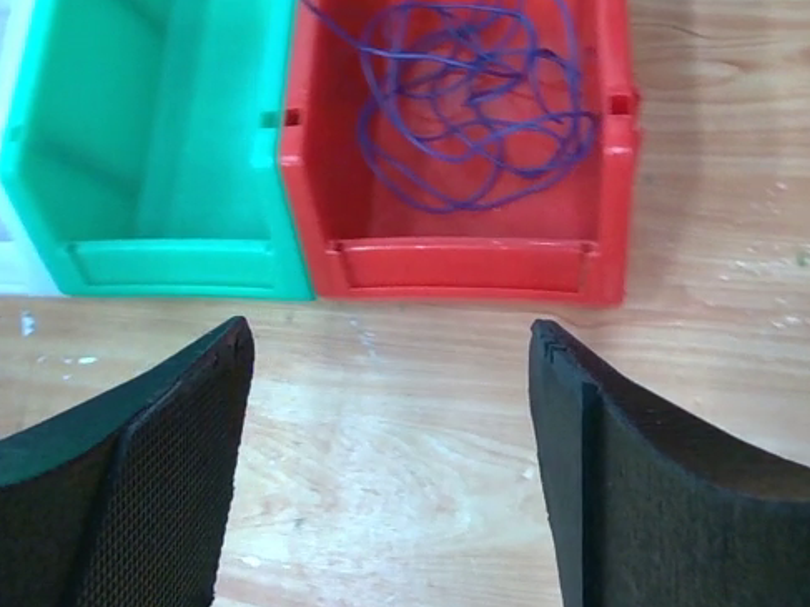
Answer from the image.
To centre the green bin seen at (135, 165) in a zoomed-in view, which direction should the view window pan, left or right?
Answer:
left
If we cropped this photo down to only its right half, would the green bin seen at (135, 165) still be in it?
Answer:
no
